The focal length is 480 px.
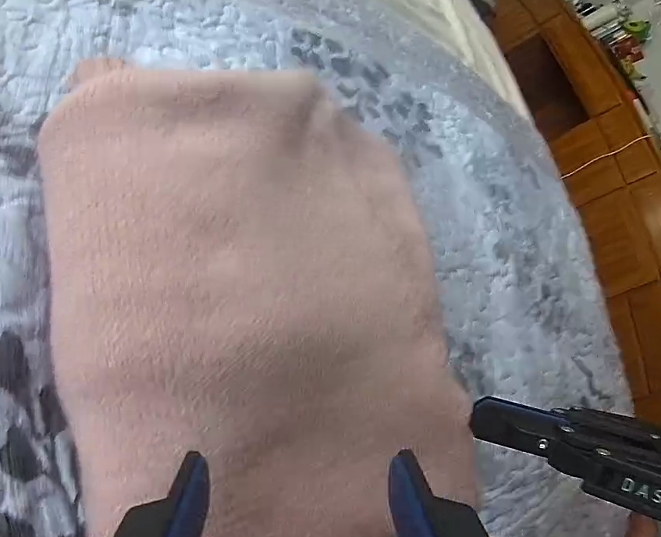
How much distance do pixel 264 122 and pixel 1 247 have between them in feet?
0.451

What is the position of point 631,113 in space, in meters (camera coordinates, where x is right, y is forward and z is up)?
(1.176, 1.546, 0.648)

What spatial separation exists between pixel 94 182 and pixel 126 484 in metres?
0.112

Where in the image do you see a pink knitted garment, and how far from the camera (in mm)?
(235,277), 187 mm

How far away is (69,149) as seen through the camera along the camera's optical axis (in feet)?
0.550

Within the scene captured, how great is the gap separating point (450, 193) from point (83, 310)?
398 millimetres

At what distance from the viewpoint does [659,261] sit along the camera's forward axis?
140.9 centimetres

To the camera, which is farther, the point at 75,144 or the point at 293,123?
the point at 293,123

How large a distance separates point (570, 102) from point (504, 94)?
1227 millimetres

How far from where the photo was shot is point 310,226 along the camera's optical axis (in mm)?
237

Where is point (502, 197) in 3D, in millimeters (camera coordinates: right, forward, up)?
(213, 568, 92)

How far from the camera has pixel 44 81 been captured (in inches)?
9.03

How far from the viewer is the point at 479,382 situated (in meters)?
0.366

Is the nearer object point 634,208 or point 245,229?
point 245,229

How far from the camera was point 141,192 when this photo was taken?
0.568ft

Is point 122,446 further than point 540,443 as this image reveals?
No

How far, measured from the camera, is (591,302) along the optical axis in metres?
0.701

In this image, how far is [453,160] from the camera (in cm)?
51.3
